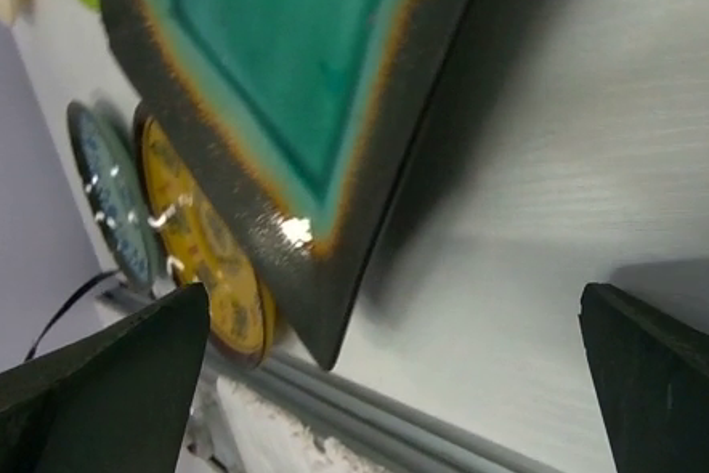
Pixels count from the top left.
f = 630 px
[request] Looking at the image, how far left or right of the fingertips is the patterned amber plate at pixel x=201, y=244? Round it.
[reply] left 0.11m
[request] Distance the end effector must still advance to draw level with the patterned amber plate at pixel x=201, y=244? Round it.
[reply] about 0.14m
